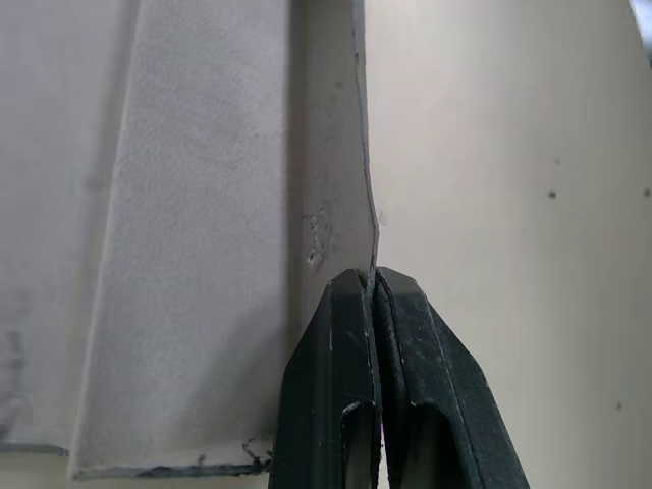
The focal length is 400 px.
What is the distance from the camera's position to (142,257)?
9.0 centimetres

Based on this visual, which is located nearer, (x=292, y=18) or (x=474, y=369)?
(x=474, y=369)

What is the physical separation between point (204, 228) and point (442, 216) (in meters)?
0.072

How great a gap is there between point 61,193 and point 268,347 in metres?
0.063

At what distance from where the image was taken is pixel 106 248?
3.50 inches

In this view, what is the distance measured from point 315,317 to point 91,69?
94mm

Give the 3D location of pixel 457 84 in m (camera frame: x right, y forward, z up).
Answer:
(0.046, 0.140, 0.058)

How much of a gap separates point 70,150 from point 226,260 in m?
0.049

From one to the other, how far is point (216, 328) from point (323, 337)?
1.34 inches

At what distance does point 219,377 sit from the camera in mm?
88

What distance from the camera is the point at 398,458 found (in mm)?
62

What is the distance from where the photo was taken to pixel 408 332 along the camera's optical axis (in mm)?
68

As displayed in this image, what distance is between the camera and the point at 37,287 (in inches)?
3.41

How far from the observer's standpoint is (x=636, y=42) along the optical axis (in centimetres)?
15.8

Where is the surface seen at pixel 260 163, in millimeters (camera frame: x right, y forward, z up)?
(-19, 113, 24)

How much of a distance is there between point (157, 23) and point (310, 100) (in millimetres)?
48

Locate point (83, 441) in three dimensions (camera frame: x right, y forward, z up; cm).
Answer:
(-4.6, 7.4, -3.7)

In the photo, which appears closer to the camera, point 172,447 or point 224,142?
point 172,447

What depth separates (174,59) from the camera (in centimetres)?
11.1

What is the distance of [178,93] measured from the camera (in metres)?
0.108

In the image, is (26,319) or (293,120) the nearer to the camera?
(26,319)
